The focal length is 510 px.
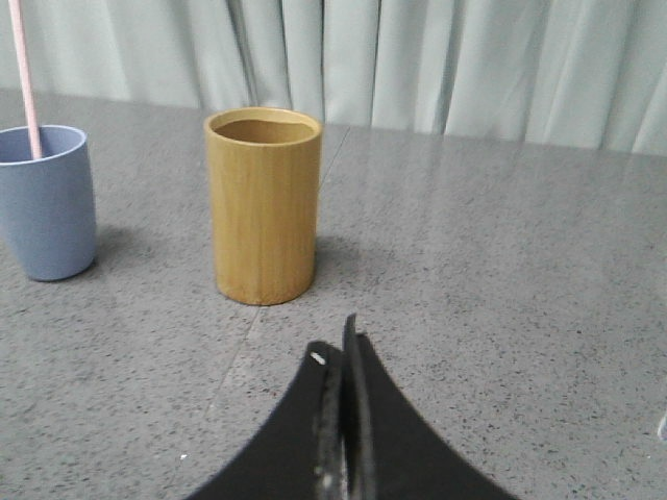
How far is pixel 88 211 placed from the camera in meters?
0.403

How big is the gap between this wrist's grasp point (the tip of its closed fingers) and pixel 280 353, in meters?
0.241

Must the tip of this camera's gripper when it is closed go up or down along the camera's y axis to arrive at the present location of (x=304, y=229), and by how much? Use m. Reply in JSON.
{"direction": "up", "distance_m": 0.038}

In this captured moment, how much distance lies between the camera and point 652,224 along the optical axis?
1.774ft

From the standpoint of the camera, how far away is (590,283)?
43.9 centimetres

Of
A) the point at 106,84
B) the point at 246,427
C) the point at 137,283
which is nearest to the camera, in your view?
the point at 246,427

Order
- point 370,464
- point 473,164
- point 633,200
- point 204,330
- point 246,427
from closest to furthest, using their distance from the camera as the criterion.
point 370,464, point 246,427, point 204,330, point 633,200, point 473,164

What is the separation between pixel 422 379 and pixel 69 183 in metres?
0.285

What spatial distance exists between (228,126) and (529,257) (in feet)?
0.957

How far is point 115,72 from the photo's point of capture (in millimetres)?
807

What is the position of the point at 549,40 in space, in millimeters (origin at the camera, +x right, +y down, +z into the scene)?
(289, -261, 683)

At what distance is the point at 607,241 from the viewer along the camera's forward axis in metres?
0.505

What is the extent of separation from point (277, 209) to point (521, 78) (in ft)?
1.655

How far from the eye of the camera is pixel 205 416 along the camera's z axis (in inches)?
11.94

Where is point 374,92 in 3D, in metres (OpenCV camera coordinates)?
(0.064, -0.211, 0.745)

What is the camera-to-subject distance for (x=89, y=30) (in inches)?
30.77

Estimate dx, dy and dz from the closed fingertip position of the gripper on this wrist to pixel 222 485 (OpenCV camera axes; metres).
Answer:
(-0.016, -0.001, -0.052)

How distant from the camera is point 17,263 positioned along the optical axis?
16.99 inches

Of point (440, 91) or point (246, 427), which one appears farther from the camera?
point (440, 91)

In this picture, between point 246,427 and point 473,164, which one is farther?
point 473,164

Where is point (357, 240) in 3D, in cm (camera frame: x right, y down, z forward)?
(2.6, 0.2, 48.8)

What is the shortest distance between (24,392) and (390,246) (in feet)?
1.000

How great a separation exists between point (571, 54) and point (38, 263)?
2.147 feet

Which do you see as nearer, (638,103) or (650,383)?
(650,383)

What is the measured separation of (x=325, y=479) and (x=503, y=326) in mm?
346

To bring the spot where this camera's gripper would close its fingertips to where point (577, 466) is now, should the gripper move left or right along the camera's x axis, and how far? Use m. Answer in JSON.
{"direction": "right", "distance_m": 0.133}

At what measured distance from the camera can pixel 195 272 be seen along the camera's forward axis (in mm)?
430
